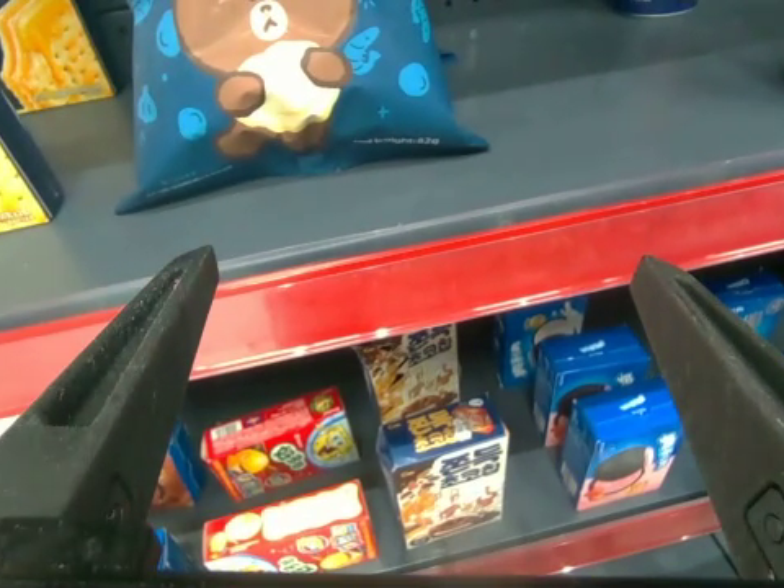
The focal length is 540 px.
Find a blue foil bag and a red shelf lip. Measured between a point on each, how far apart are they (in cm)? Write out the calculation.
Blue foil bag: pixel (289, 87), depth ≈ 25.2 cm
Red shelf lip: pixel (311, 309), depth ≈ 26.1 cm
Difference across the image ≈ 10.5 cm
Depth difference = 26.1 - 25.2 = 0.9 cm
Total distance = √(difference across the image² + depth difference²) = √(10.5² + 0.9²) = 10.5 cm
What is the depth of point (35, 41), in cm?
39.7
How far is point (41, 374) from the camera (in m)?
0.260
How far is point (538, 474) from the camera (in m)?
0.598
